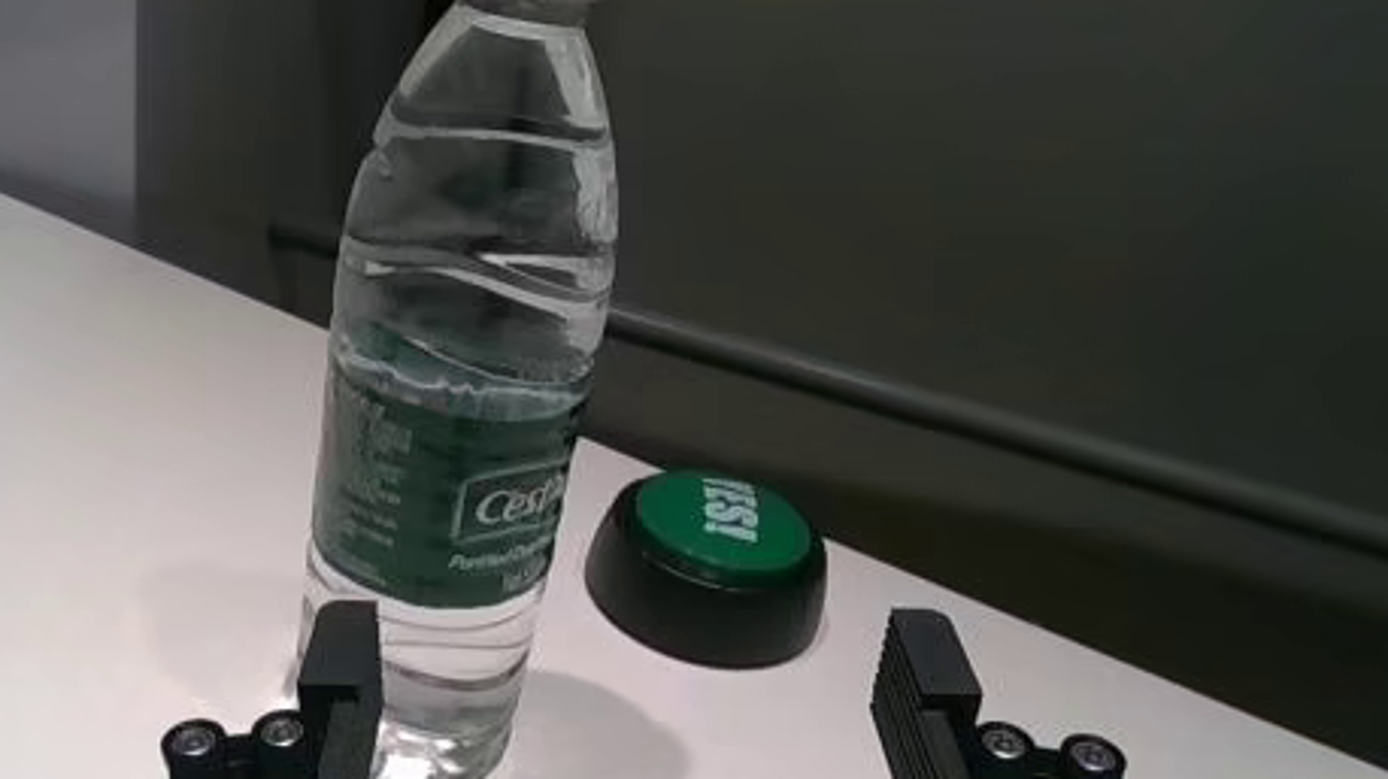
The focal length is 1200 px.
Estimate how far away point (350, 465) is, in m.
0.273
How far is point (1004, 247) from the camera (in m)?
0.838
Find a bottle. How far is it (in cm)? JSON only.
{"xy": [474, 265], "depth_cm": 24.5}
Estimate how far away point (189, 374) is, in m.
0.512
